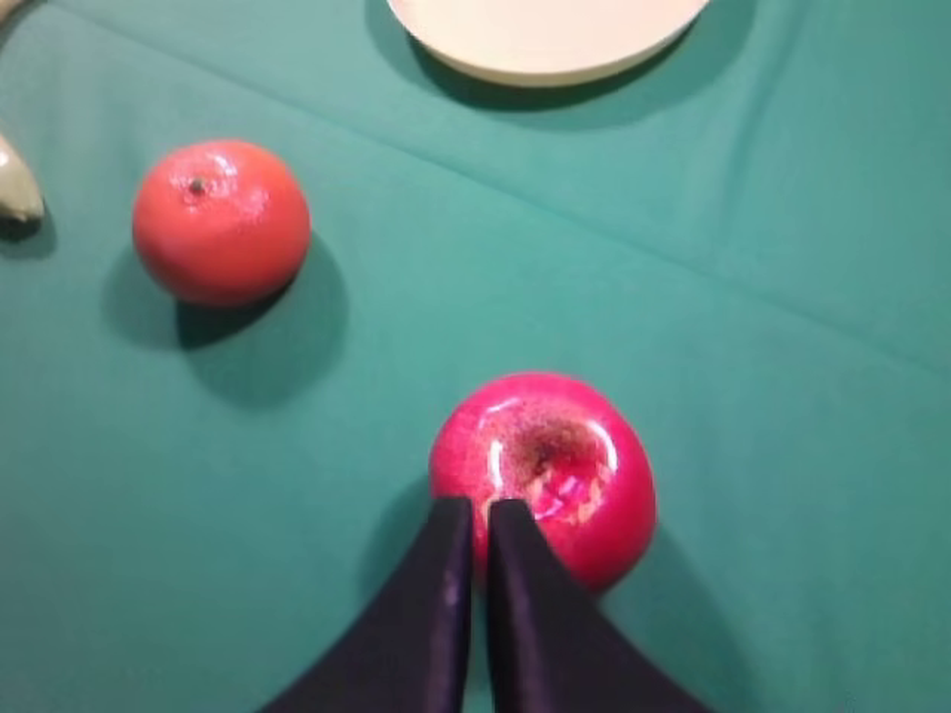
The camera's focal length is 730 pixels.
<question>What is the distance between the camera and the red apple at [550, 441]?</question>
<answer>approximately 0.234 metres</answer>
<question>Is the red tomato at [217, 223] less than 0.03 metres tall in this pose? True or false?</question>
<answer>false</answer>
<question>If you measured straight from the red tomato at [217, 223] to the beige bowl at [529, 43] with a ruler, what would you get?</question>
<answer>approximately 0.195 metres</answer>
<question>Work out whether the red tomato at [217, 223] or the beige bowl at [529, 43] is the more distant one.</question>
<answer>the beige bowl</answer>
